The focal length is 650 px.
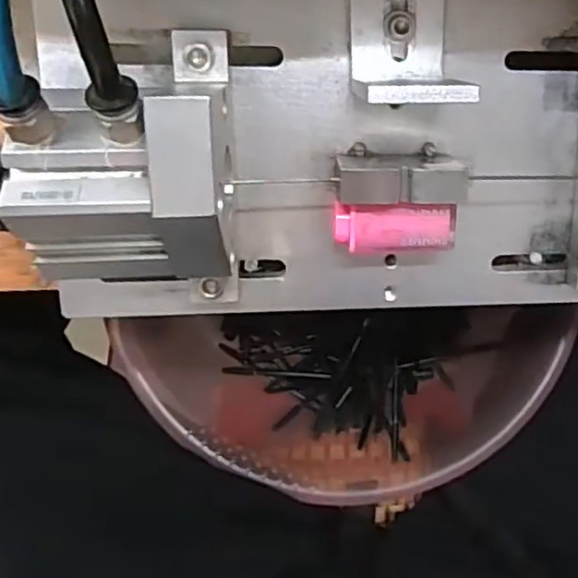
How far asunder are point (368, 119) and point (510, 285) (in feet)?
0.325

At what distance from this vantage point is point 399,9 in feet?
0.777

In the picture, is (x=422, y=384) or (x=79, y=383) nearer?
(x=79, y=383)

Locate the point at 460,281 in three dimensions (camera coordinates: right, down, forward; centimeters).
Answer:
(7.8, -0.5, 28.6)

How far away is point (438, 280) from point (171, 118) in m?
0.144

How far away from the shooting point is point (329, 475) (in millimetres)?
535

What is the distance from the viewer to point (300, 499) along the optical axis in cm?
48.4

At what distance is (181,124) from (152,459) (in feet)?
0.978

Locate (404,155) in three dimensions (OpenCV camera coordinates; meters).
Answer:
(0.050, -0.057, 0.264)

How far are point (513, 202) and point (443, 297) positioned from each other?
0.053m

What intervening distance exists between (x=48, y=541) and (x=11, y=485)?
40 millimetres

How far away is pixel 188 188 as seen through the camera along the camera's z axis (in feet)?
0.666

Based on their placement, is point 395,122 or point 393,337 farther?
point 393,337

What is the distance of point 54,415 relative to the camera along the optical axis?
1.406 feet

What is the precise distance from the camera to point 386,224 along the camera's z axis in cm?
25.4

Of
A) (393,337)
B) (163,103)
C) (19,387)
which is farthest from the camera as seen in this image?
(393,337)

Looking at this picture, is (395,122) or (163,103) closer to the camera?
(163,103)

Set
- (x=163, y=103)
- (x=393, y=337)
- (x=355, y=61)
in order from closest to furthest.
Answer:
(x=163, y=103) → (x=355, y=61) → (x=393, y=337)

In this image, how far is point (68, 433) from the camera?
43.1 cm

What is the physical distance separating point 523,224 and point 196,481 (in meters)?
0.280

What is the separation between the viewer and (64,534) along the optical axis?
43.3 centimetres

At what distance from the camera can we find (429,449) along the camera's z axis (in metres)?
0.532

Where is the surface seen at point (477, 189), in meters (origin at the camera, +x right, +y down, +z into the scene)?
(0.082, -0.043, 0.268)
